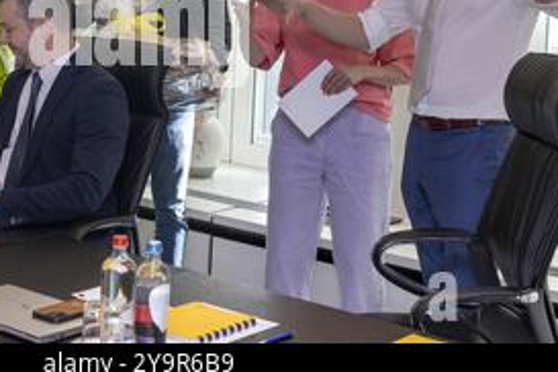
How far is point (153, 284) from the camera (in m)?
1.80
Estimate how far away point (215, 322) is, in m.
1.97
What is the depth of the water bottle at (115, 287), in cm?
184.8
